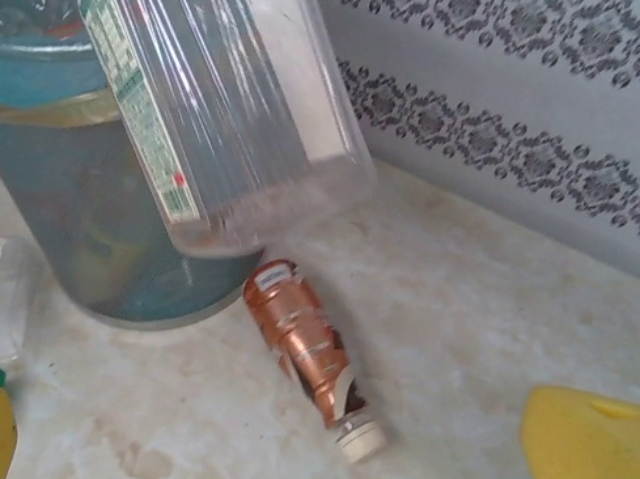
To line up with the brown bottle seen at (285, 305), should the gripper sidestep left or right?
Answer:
Right
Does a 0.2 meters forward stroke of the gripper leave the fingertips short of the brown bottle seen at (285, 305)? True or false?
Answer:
True
